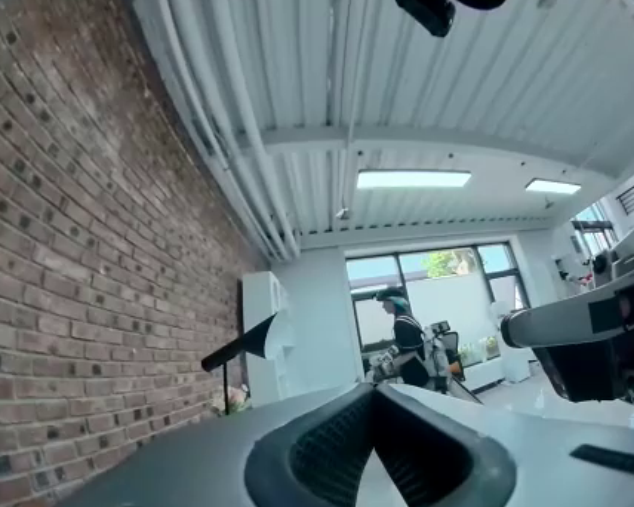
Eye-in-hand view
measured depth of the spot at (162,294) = 1.04m.
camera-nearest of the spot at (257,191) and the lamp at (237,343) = The lamp at (237,343).
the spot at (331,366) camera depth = 2.79m.
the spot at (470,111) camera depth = 1.59m.
